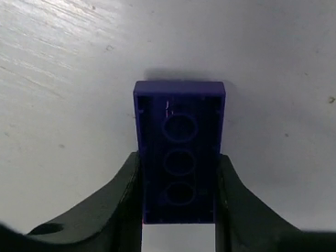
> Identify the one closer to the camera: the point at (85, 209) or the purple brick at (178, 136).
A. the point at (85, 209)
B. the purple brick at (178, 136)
A. the point at (85, 209)
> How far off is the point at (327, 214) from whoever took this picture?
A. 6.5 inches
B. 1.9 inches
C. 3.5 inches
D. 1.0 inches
A. 6.5 inches
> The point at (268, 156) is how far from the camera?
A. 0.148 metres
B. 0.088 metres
A. 0.148 metres
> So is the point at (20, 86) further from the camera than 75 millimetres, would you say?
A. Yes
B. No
A. Yes
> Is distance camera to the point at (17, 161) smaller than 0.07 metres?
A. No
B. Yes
A. No
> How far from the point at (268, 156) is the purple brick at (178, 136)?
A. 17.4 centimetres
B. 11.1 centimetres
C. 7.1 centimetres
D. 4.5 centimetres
D. 4.5 centimetres
